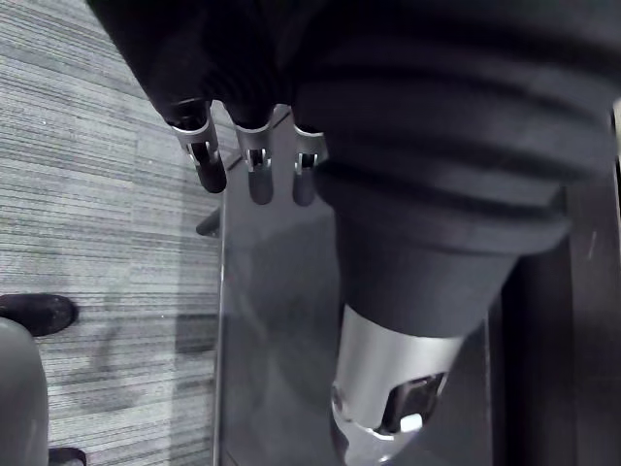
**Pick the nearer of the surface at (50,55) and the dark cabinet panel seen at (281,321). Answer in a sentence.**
Between the surface at (50,55) and the dark cabinet panel seen at (281,321), the lens is nearest to the dark cabinet panel seen at (281,321).

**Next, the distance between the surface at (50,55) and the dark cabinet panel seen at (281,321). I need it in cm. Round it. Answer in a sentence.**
The Euclidean distance from the surface at (50,55) to the dark cabinet panel seen at (281,321) measures 58 cm.

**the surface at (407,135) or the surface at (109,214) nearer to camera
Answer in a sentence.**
Between the surface at (109,214) and the surface at (407,135), the nearer to the camera turns out to be the surface at (407,135).

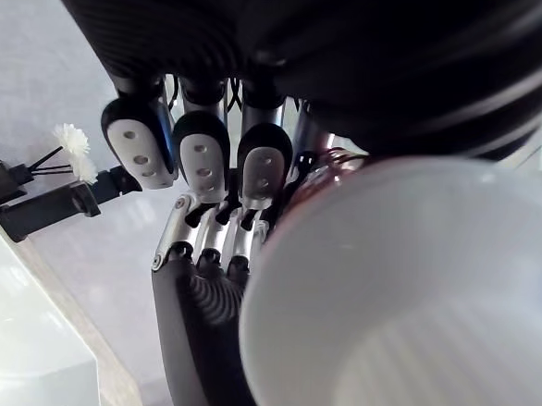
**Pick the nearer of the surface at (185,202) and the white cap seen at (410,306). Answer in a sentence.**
Between the surface at (185,202) and the white cap seen at (410,306), the lens is nearest to the white cap seen at (410,306).

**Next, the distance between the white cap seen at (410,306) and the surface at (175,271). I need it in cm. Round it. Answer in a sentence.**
The Euclidean distance from the white cap seen at (410,306) to the surface at (175,271) measures 9 cm.

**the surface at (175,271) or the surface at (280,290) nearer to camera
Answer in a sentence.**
Between the surface at (280,290) and the surface at (175,271), the nearer to the camera turns out to be the surface at (280,290).

